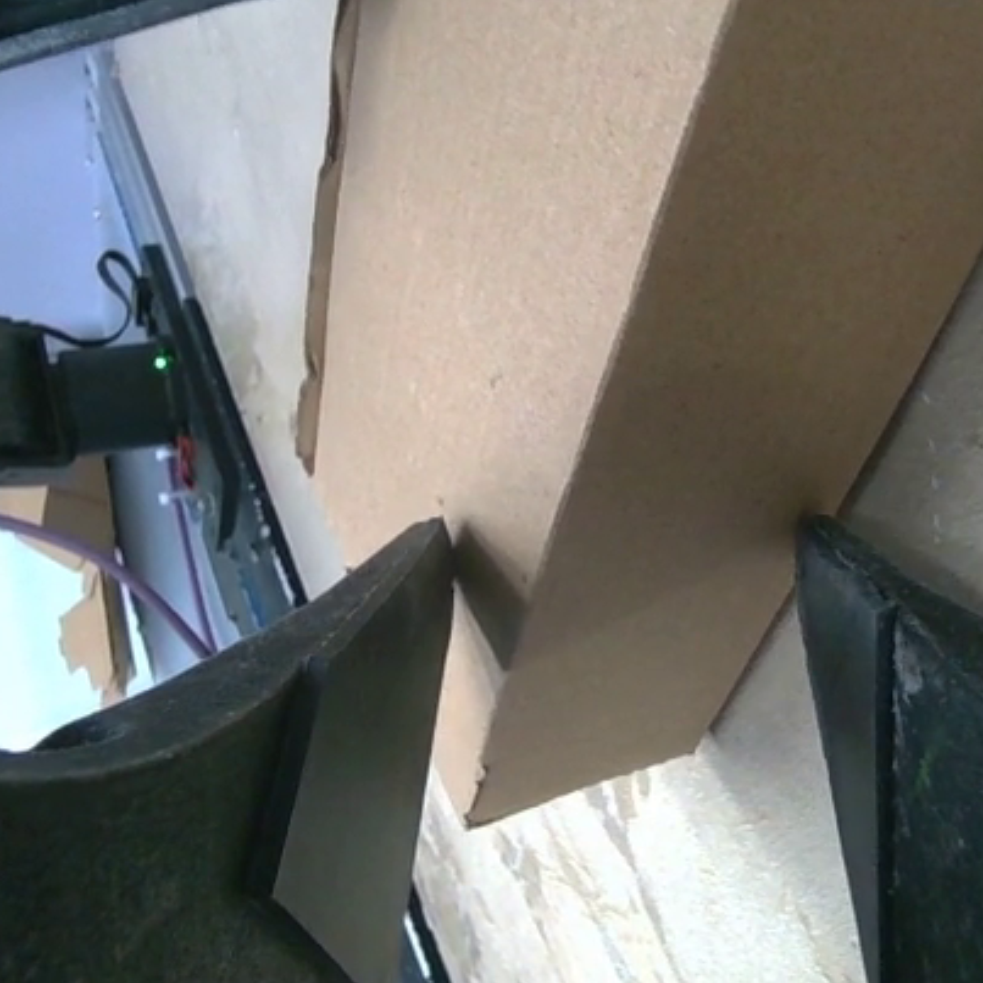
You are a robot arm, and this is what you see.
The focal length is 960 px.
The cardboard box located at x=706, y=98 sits 0.08 m from the gripper's fingertips.
